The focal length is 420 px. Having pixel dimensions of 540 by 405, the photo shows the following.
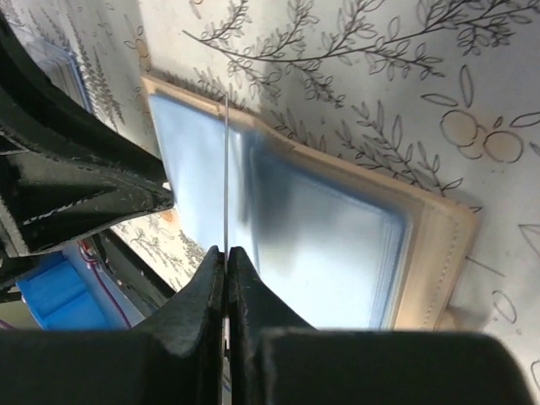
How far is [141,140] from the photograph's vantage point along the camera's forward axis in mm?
253

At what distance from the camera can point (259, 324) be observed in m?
0.081

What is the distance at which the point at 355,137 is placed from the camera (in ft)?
0.431

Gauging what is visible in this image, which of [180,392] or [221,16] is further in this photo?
[221,16]

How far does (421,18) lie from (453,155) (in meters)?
0.035

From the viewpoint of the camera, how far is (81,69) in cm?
26.8

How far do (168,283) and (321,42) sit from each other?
30.1cm

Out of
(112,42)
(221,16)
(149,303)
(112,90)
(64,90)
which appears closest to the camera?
(221,16)

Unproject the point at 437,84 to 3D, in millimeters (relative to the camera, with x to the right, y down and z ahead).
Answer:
(40, -28, 104)

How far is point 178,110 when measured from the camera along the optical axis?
0.592 feet

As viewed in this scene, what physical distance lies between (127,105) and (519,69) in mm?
204

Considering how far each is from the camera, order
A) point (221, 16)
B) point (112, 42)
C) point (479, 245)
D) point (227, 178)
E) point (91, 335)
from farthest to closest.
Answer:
point (112, 42), point (227, 178), point (221, 16), point (479, 245), point (91, 335)

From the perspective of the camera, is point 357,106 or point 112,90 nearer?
point 357,106

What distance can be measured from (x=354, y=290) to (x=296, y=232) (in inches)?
1.21

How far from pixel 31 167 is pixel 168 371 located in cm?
18.1

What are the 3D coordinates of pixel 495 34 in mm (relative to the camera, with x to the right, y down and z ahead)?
(46, -34, 90)

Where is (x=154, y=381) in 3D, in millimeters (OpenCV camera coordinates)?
(-10, 15, 34)

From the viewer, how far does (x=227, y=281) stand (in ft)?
0.373

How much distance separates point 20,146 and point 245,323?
137 mm

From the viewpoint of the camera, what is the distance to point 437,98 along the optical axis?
10.6 cm

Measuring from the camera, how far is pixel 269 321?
8.3 cm

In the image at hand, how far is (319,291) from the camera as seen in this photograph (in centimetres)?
17.7

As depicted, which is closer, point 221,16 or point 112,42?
point 221,16
